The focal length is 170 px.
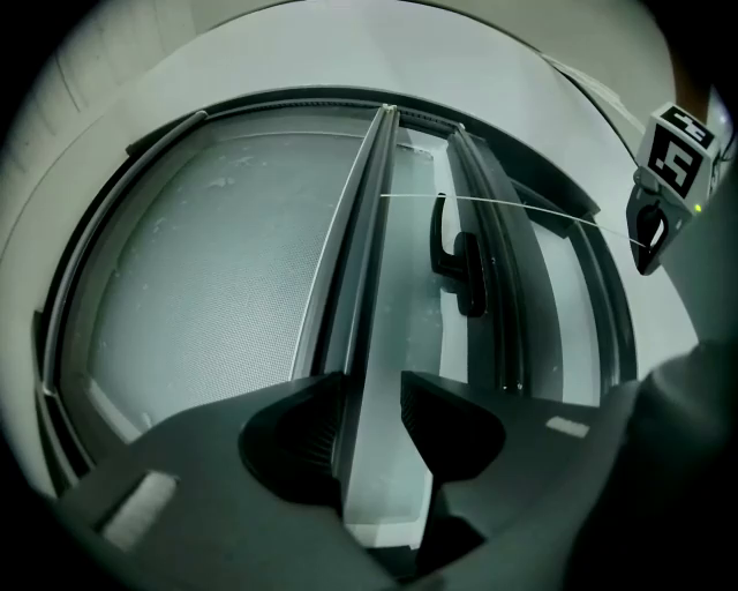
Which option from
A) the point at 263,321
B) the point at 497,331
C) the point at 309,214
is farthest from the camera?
the point at 309,214

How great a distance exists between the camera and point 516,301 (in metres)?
0.149

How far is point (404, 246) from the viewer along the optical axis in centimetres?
26.2

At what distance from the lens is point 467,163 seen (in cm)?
25.3

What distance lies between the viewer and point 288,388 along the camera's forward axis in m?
0.057

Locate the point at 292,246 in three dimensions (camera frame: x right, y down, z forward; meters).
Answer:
(-0.116, -0.066, 0.242)

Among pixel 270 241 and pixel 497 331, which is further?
pixel 270 241

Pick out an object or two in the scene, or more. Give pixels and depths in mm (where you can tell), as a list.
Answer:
- window handle (456,264)
- bottom bar (370,219): 124 mm

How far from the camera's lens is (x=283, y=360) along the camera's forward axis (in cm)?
18.9

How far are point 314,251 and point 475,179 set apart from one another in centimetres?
28.2

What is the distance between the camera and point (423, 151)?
1.266ft

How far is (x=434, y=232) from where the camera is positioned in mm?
232

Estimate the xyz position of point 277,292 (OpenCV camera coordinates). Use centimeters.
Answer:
(-12.4, 0.2, 21.6)

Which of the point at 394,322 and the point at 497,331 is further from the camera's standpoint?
the point at 394,322

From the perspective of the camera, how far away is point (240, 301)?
0.672 feet

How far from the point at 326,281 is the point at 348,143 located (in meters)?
0.450

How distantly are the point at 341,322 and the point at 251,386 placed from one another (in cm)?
17.2

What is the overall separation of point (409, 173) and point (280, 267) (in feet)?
1.073
